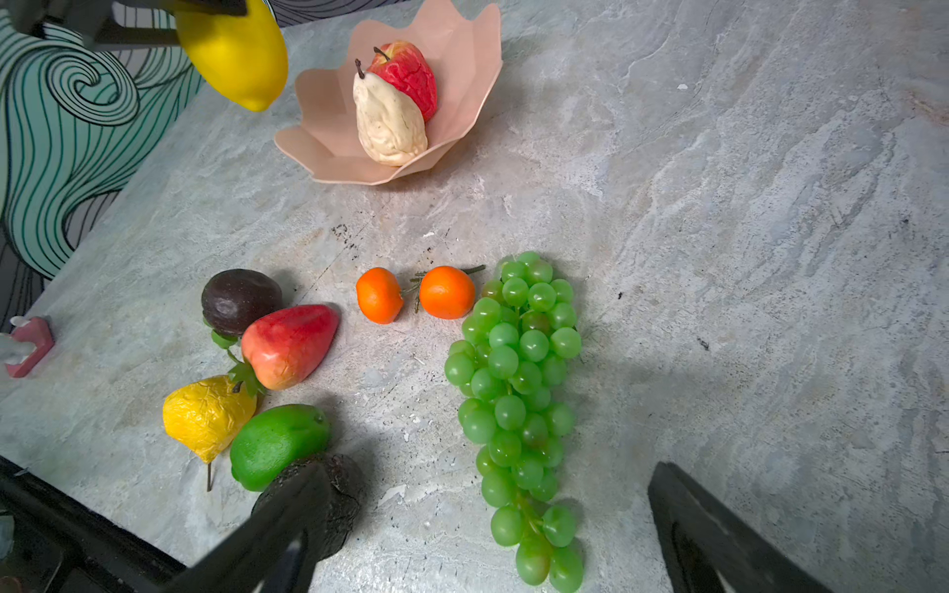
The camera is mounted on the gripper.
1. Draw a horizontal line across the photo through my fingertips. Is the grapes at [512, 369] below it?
No.
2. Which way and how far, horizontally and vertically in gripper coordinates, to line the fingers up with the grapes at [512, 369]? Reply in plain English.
Move 0.6 inches right and 1.3 inches down.
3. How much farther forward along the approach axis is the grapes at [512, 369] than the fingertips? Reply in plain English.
3.5 inches more.
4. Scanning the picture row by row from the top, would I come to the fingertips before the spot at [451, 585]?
Yes.
